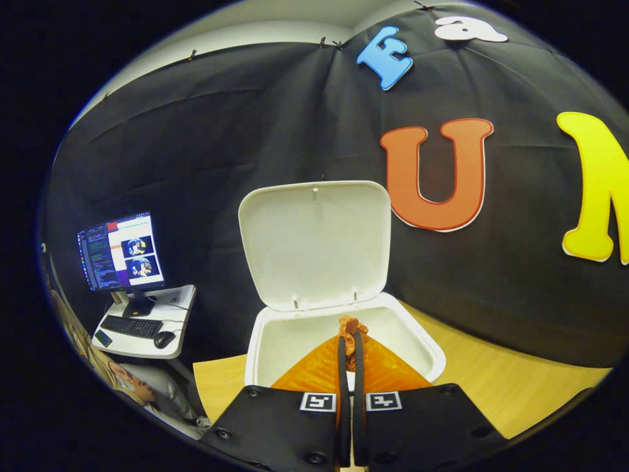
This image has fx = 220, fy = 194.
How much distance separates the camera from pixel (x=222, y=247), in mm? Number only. 905
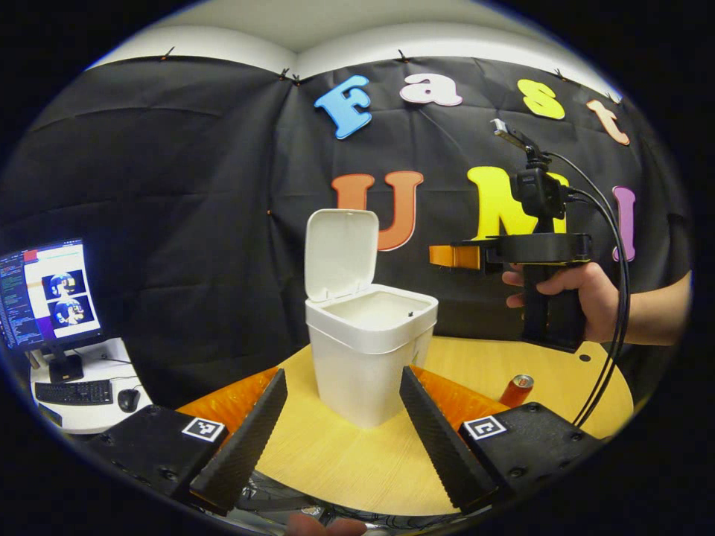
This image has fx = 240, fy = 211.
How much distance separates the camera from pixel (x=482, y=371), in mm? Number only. 555
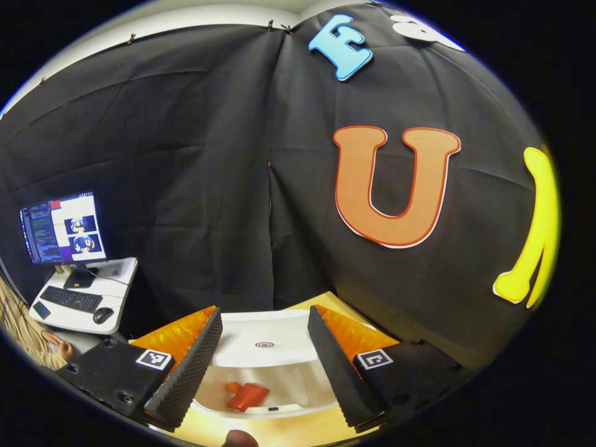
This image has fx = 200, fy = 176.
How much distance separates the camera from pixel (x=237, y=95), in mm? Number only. 555
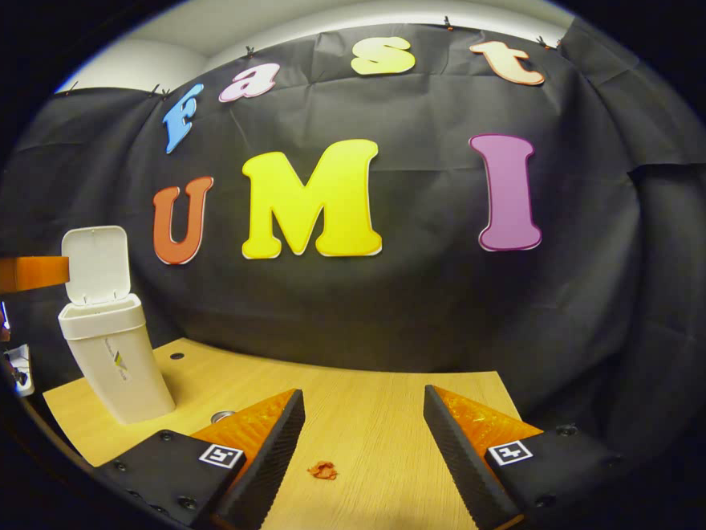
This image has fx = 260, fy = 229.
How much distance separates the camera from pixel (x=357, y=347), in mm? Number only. 628
